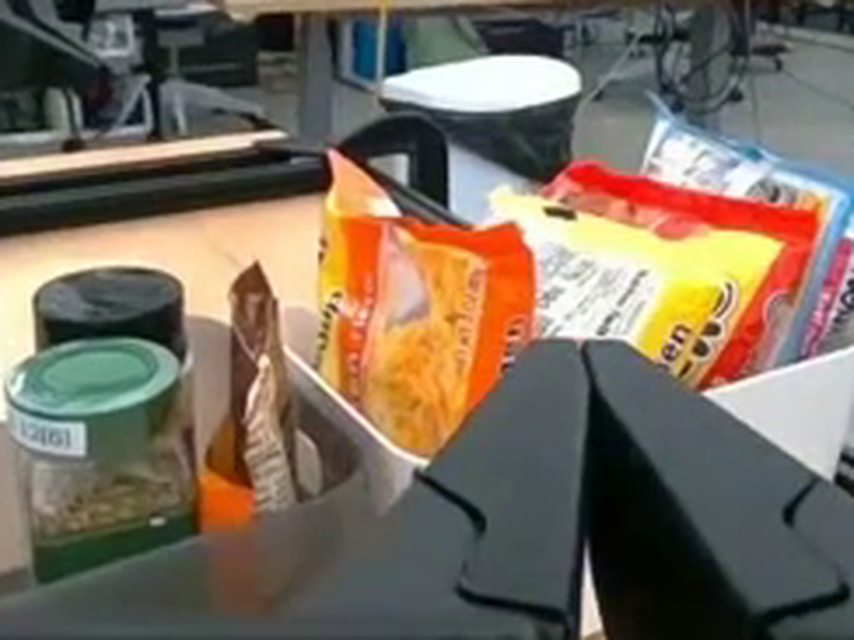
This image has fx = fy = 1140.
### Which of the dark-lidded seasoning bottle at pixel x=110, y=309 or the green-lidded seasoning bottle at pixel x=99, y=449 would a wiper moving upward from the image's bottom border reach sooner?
the green-lidded seasoning bottle

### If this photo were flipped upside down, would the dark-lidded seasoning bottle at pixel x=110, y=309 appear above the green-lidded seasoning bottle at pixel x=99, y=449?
no

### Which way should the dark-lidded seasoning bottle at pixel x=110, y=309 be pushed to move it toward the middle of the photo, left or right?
right

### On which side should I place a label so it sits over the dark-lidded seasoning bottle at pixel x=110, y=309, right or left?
left

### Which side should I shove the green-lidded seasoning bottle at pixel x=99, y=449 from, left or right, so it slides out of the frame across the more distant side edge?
left

